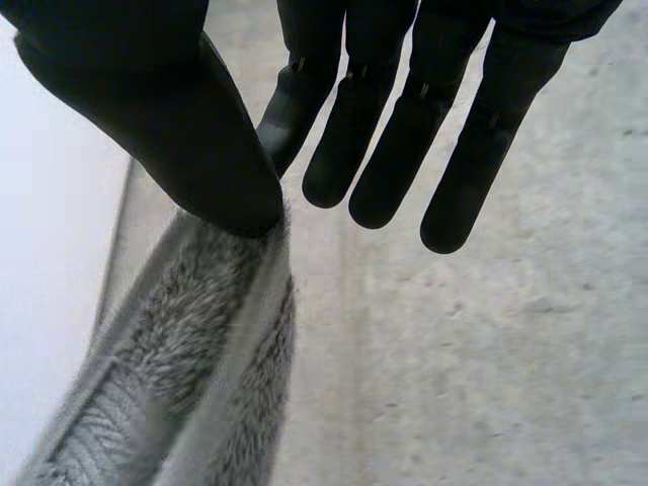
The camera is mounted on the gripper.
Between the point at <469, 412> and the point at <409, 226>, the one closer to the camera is the point at <469, 412>.
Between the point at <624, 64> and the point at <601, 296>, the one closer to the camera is the point at <601, 296>.
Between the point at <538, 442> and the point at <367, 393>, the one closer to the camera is the point at <538, 442>.
